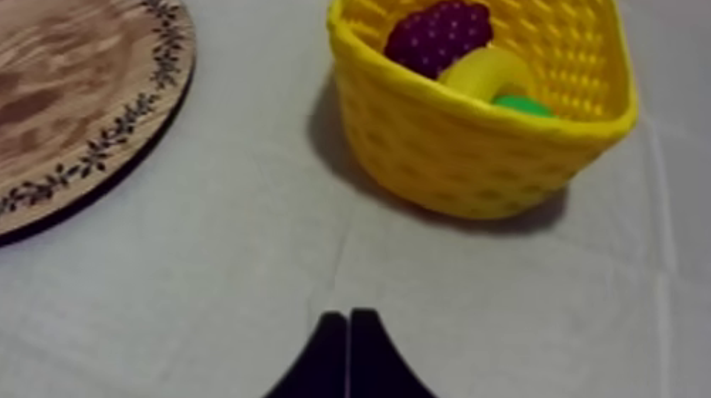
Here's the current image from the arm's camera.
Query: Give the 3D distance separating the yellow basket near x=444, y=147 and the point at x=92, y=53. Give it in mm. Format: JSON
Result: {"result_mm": 264}
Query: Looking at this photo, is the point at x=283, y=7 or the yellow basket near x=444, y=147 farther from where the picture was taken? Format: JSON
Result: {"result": "point at x=283, y=7"}
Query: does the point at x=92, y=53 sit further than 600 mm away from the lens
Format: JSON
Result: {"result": false}
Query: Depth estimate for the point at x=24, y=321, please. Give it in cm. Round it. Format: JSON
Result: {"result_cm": 24}
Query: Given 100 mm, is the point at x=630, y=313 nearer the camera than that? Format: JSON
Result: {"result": false}
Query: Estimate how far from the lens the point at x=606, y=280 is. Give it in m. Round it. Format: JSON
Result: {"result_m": 0.33}
